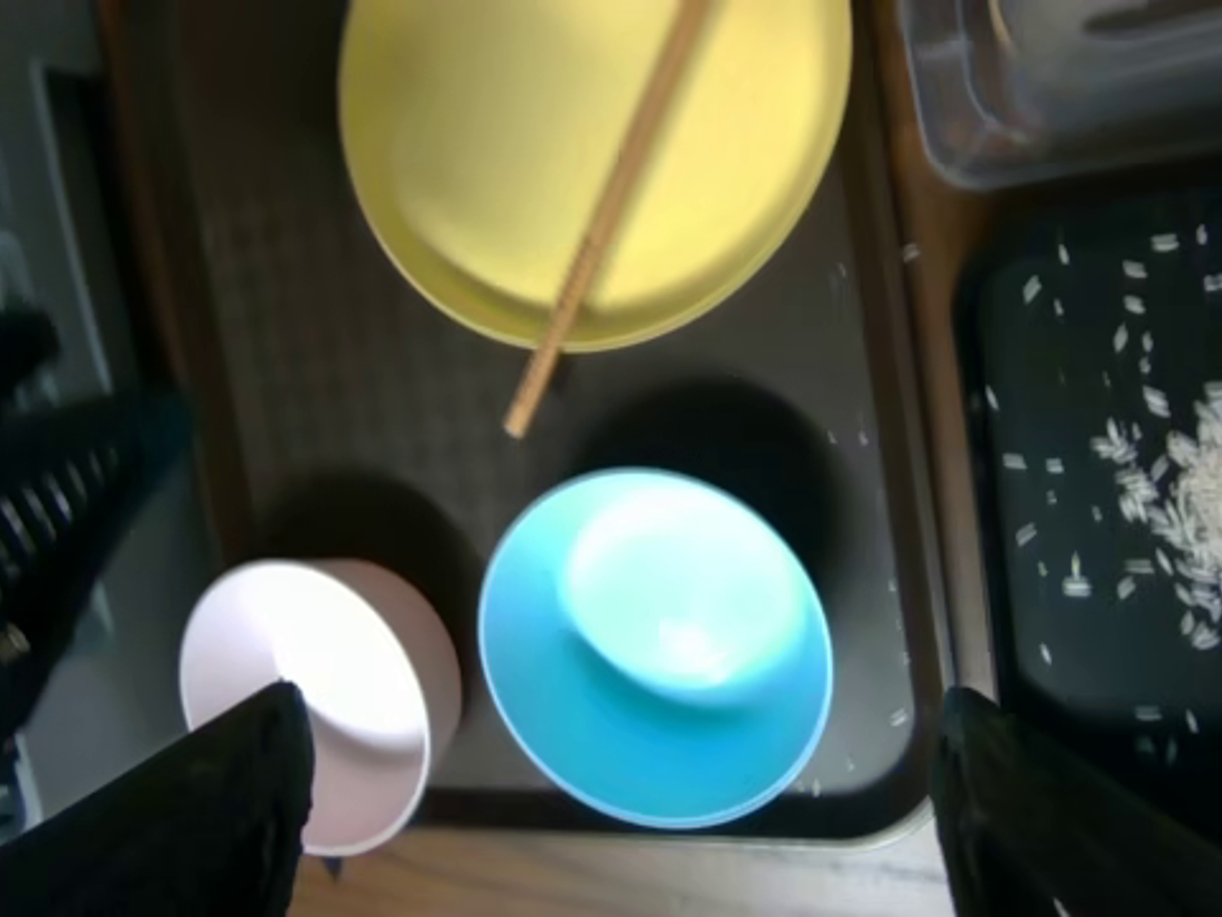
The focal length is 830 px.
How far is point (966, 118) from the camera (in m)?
0.26
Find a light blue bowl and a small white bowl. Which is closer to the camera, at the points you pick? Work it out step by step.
Light blue bowl: pixel (660, 704), depth: about 31.6 cm
Small white bowl: pixel (322, 625), depth: about 35.1 cm
Depths: 31.6 < 35.1
Closer to the camera: light blue bowl
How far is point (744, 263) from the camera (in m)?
0.27
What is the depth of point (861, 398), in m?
0.28
